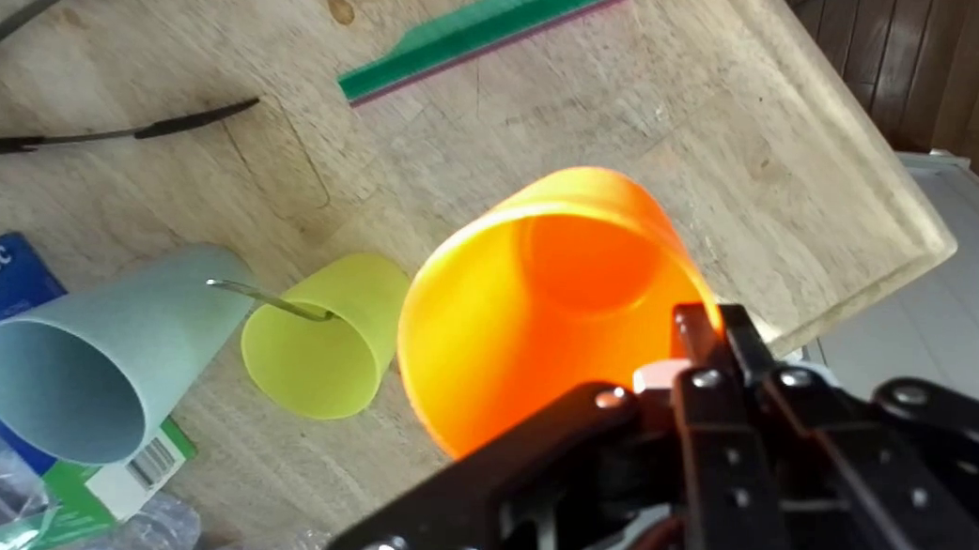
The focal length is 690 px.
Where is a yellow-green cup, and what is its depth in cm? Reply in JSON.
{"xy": [323, 337], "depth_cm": 38.8}
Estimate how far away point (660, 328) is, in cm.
22.0
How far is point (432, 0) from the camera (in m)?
0.36
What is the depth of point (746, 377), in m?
0.14
